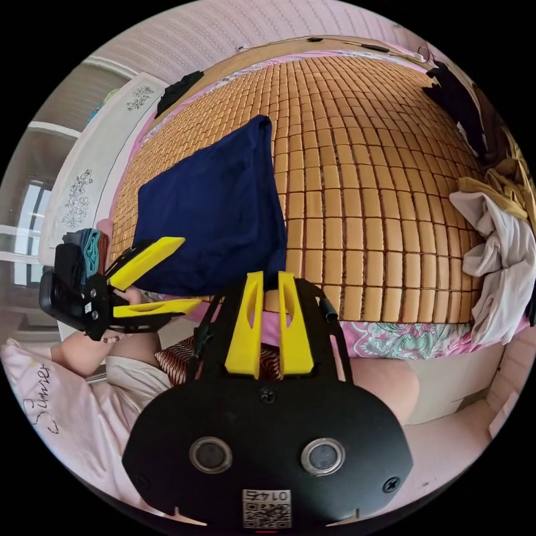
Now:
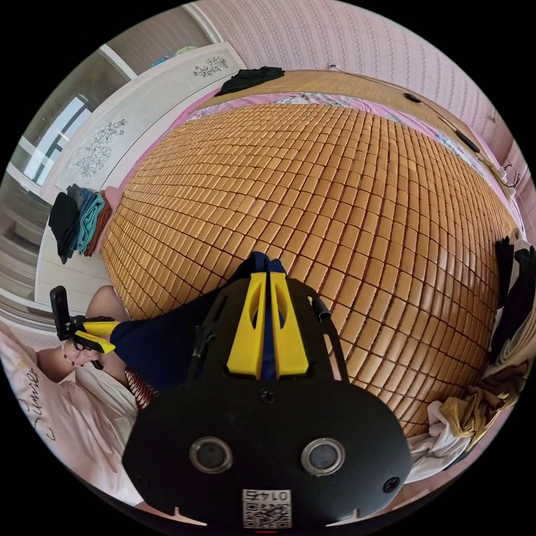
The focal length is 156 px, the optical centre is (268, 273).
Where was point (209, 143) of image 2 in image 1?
[166, 143]
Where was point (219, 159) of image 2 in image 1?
[178, 145]
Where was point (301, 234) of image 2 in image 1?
hidden
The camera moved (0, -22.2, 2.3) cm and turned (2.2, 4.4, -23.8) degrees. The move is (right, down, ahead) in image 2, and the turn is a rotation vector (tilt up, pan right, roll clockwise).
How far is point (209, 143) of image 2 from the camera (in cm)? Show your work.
In image 1: (166, 143)
Lens distortion: too large to triangulate
Depth: about 43.5 cm
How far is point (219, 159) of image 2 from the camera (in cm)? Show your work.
In image 1: (178, 145)
Lens distortion: too large to triangulate
Depth: about 38.4 cm
